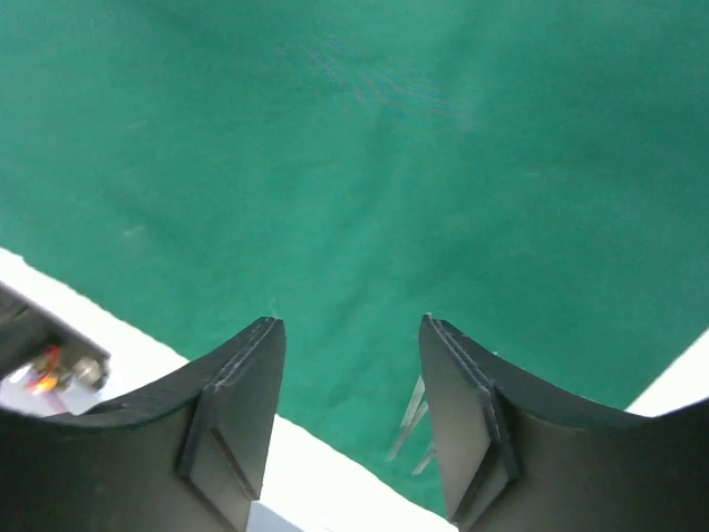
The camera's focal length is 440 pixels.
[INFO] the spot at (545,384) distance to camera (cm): 8.6
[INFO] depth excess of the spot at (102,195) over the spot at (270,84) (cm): 9.4
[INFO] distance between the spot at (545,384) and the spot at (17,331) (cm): 53.4
